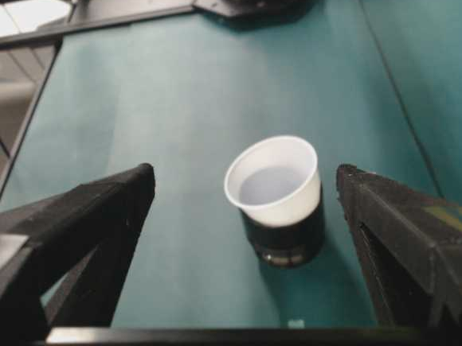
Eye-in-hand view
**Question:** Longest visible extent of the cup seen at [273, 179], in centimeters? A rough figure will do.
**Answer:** 11 cm.

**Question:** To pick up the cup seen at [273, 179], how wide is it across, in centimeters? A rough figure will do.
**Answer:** 7 cm.

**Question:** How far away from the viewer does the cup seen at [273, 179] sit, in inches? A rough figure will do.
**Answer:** 17 in.

